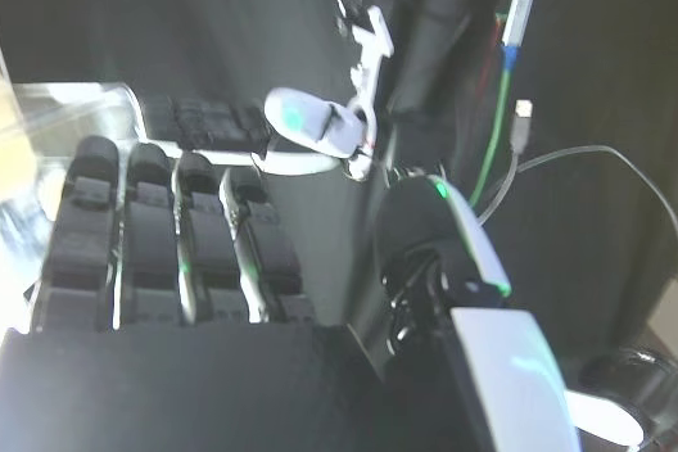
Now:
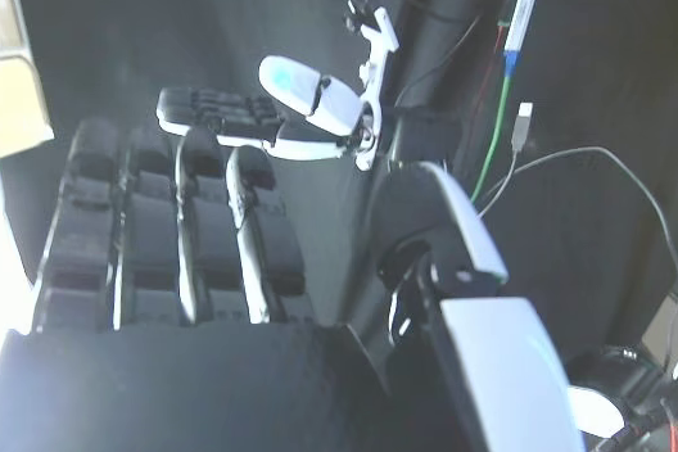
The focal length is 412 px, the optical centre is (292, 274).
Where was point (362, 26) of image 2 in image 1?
[354, 28]
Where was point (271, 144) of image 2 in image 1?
[261, 157]
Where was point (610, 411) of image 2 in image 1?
[628, 422]
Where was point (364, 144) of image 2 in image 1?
[358, 152]
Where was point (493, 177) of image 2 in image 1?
[495, 179]
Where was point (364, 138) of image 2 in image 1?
[358, 147]
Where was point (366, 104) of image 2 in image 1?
[359, 110]
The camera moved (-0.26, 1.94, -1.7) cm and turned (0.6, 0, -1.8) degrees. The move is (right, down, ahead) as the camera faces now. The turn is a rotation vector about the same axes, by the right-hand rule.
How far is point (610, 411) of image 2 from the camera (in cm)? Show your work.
In image 1: (628, 422)
Lens distortion: too large to triangulate
Estimated depth ≈ 38.9 cm
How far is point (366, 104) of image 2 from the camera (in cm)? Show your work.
In image 1: (359, 110)
Lens distortion: small
Corrected for the turn = (359, 110) rotated by (-0.6, 0, 1.8) degrees = (364, 117)
Shift in y = 117 - 104 = 13 px
Pixels from centre = 117 - 274 = -157 px
Depth = (focal length · move down - pixels from centre · move ahead) / shift = (412 · 1.94 - (-157) · (-1.7)) / 13 = (799.28 - 266.9) / 13 = 532.38 / 13 = 41.0 cm
